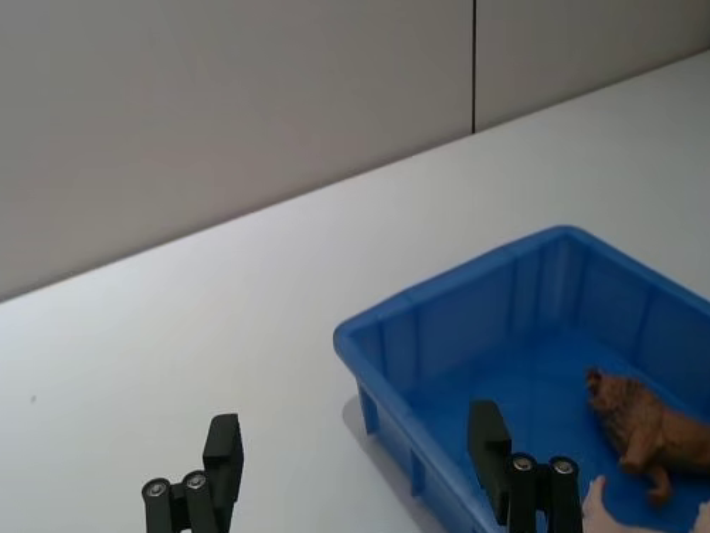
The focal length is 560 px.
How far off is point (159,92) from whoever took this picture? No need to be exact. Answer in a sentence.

It's 448 millimeters away.

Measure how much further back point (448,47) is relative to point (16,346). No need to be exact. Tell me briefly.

Roughly 162 millimeters.

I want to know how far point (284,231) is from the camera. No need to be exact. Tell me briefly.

509 millimeters, roughly.

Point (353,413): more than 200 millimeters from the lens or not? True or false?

true

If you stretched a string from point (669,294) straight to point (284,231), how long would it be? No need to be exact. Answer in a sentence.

That's roughly 312 millimeters.

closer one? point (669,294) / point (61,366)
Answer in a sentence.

Point (669,294) is closer.

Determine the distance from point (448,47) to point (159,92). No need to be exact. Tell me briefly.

approx 298 millimeters

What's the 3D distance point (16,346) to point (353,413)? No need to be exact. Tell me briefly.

Best guess: 263 millimeters.

